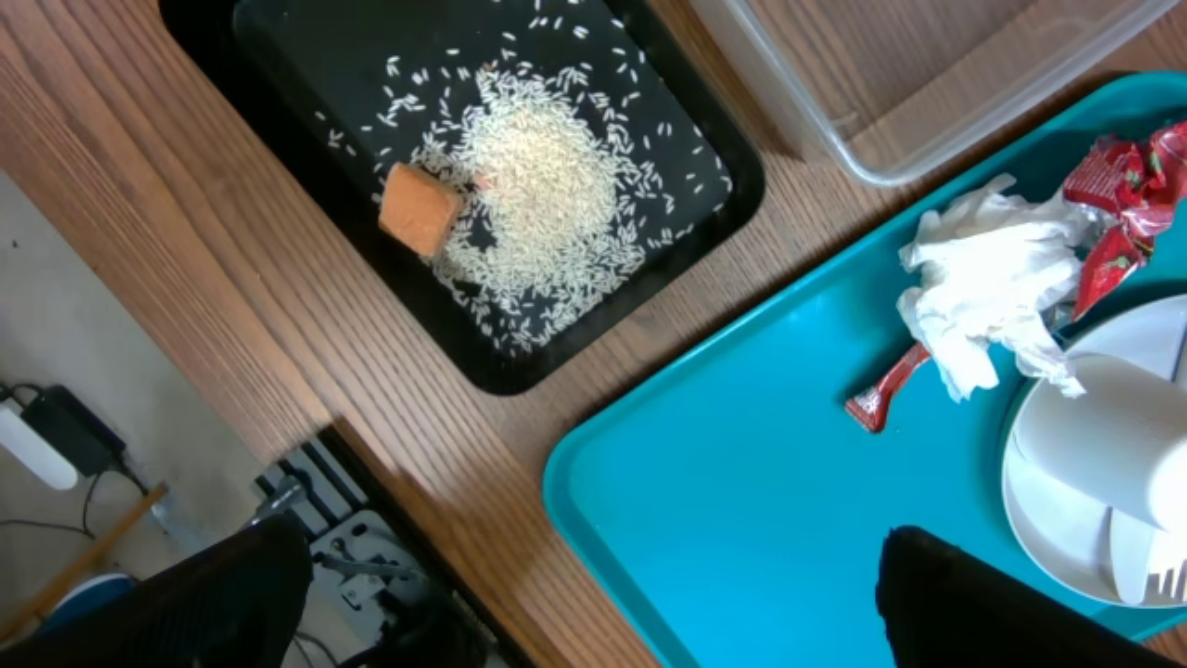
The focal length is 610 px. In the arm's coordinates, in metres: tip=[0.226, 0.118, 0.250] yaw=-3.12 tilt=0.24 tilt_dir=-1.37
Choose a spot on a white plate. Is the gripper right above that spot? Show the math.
White plate: pixel (1058, 516)
Where the gripper would land: (613, 295)
Gap right in the image: about 0.266 m
Gap up in the image: about -0.128 m
Image right, in the arm's axes = (cos(yaw), sin(yaw)) = (cos(-3.12), sin(-3.12)) = (-1.000, -0.022)
Image up, in the arm's axes = (-sin(yaw), cos(yaw)) = (0.022, -1.000)
Move = gap right * image right + gap up * image up = 0.266 * (-1.000, -0.022) + (-0.128) * (0.022, -1.000) = (-0.269, 0.122) m
New position = tip + move = (0.226, 0.118) + (-0.269, 0.122) = (-0.043, 0.240) m
Length of the move = sqrt((-0.269)^2 + 0.122^2) = 0.295 m
Lined up (within 0.02 m)? 0.295 >= 0.02, so no
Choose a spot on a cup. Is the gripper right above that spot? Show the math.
Cup: pixel (1102, 438)
Where the gripper would land: (613, 295)
Gap right in the image: about 0.240 m
Gap up in the image: about -0.057 m
Image right, in the arm's axes = (cos(yaw), sin(yaw)) = (cos(-3.12), sin(-3.12)) = (-1.000, -0.022)
Image up, in the arm's axes = (-sin(yaw), cos(yaw)) = (0.022, -1.000)
Move = gap right * image right + gap up * image up = 0.240 * (-1.000, -0.022) + (-0.057) * (0.022, -1.000) = (-0.241, 0.052) m
New position = tip + move = (0.226, 0.118) + (-0.241, 0.052) = (-0.015, 0.170) m
Length of the move = sqrt((-0.241)^2 + 0.052^2) = 0.247 m
Lined up (within 0.02 m)? 0.247 >= 0.02, so no
